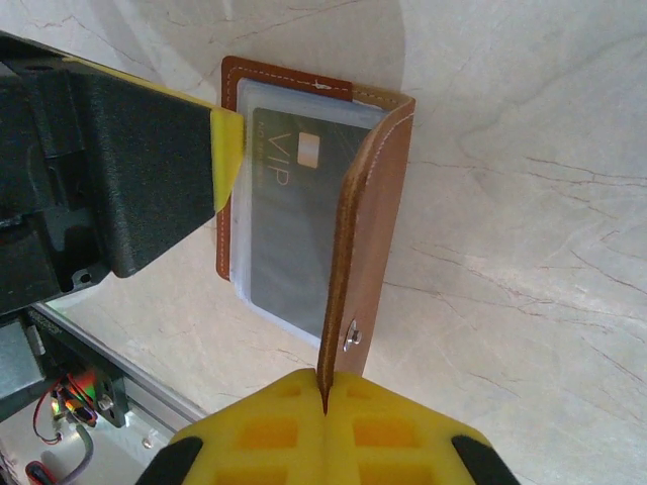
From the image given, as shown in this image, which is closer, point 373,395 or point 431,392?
point 373,395

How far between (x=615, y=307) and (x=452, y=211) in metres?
0.056

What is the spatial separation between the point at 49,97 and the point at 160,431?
0.316 metres

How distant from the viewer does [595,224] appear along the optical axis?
114mm

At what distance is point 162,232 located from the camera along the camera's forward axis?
0.123 meters

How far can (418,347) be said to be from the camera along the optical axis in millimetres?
162

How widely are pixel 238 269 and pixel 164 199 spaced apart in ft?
0.246

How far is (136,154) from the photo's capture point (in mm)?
107

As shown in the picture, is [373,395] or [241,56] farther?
[241,56]

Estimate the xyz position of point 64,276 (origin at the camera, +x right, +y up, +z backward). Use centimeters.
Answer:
(-7.4, -0.9, -11.4)

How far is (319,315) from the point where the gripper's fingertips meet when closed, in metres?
0.076

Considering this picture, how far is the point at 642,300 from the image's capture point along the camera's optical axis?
0.377ft

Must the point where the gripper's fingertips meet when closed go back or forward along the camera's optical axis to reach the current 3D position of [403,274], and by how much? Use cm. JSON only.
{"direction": "forward", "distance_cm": 6.0}

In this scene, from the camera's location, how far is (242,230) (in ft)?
0.578

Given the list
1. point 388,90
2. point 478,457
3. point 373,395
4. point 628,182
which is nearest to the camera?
point 478,457

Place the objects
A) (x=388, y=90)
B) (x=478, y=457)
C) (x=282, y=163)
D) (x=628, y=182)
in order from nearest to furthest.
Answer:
(x=478, y=457)
(x=628, y=182)
(x=388, y=90)
(x=282, y=163)

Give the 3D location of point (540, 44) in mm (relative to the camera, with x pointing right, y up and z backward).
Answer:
(59, 53, -105)

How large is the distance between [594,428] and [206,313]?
0.617ft

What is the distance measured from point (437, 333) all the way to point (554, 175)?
7.2cm

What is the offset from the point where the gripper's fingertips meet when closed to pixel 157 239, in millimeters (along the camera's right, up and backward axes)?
(-51, 36, -30)

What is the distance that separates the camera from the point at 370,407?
0.237 feet

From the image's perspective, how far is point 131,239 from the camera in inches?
4.57

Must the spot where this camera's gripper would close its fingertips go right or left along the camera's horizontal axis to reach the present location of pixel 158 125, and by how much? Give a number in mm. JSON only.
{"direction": "left", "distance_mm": 45}

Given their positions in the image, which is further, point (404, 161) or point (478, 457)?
point (404, 161)

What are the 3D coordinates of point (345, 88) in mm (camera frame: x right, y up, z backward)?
(9, 53, -136)

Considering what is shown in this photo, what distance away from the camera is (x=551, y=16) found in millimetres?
102

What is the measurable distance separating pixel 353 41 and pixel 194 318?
0.587ft
